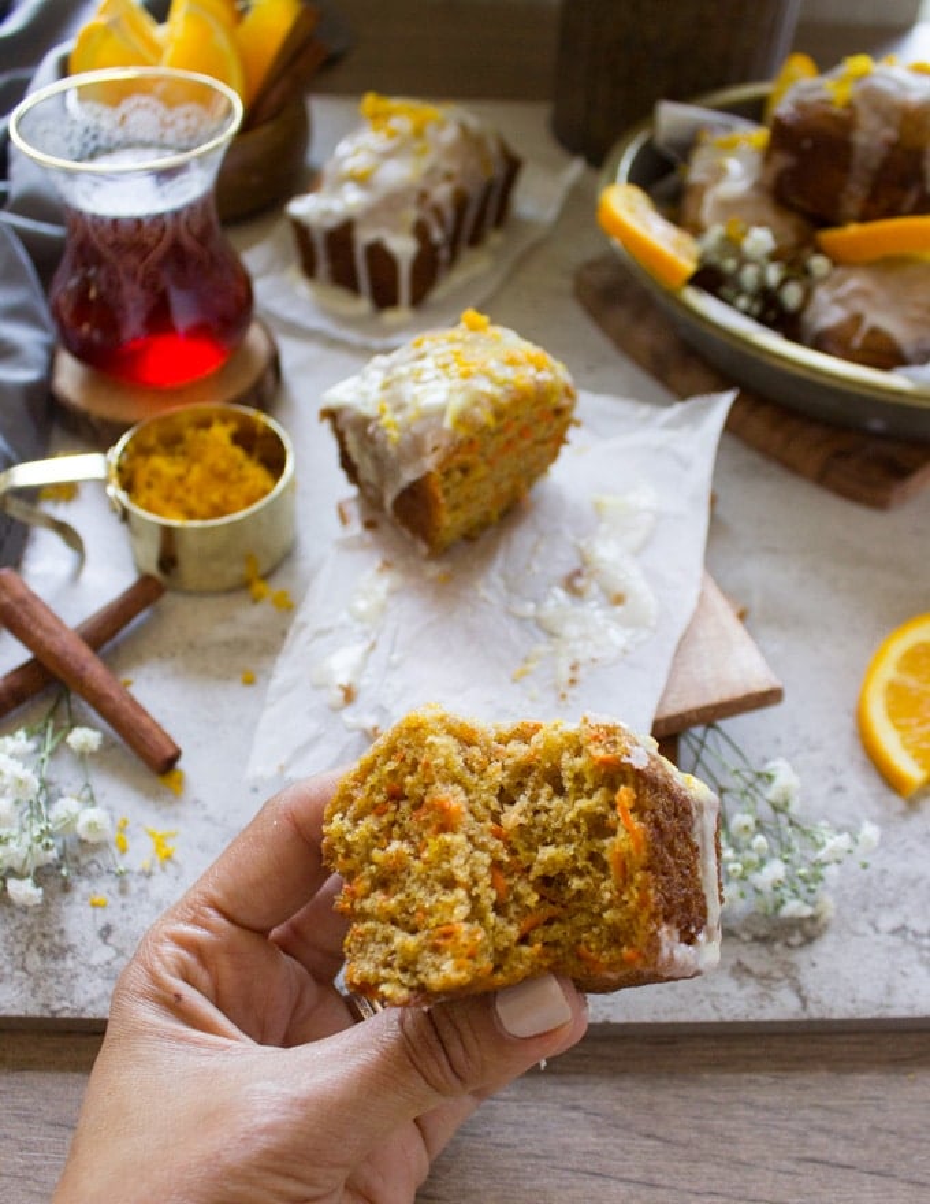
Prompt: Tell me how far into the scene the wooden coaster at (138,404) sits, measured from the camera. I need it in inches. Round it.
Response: approximately 20 inches

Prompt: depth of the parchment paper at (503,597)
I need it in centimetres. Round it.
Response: approximately 48 centimetres

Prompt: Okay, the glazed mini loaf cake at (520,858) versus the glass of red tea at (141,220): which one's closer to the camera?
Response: the glazed mini loaf cake

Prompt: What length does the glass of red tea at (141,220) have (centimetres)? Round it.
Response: approximately 9 centimetres

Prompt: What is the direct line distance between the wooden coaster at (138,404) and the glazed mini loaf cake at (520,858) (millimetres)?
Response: approximately 228 millimetres

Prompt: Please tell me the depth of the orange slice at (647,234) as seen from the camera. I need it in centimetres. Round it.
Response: approximately 52 centimetres

